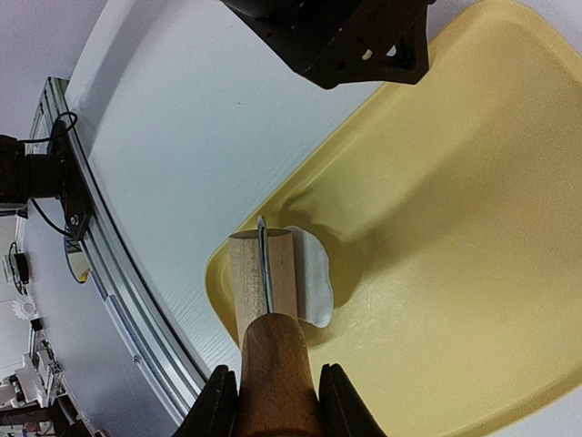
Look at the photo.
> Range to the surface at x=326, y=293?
187 millimetres
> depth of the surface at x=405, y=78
150 millimetres
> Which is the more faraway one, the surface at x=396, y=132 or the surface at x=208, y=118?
the surface at x=208, y=118
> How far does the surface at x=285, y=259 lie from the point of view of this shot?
178 millimetres
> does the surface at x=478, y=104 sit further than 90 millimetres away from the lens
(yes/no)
yes
